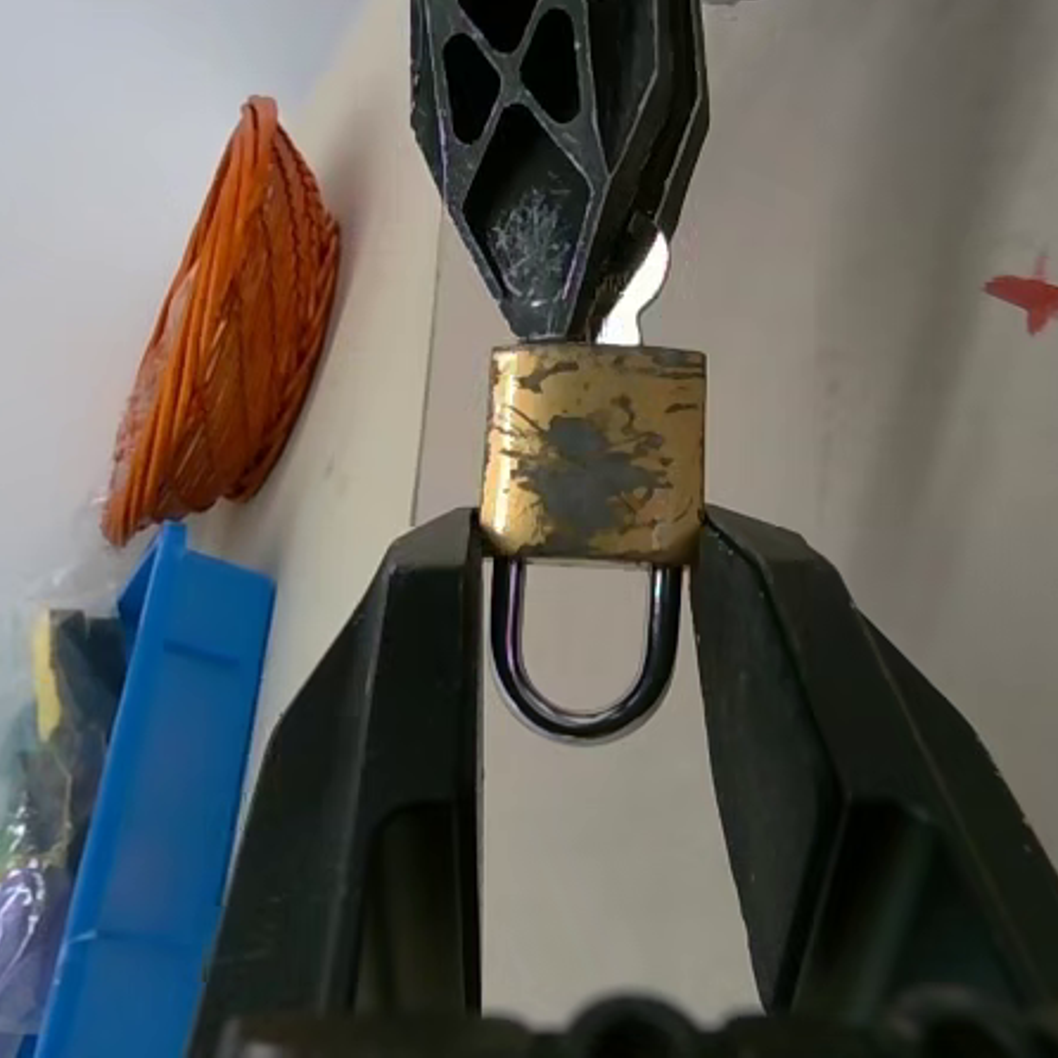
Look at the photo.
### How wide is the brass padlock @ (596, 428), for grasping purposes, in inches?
0.8

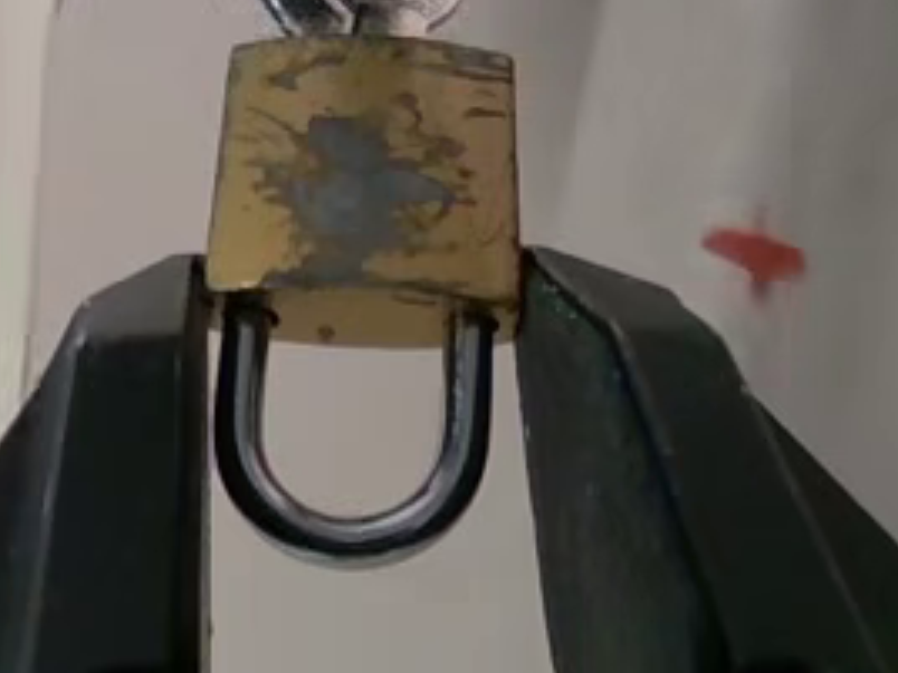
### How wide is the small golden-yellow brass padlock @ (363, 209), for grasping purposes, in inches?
0.9

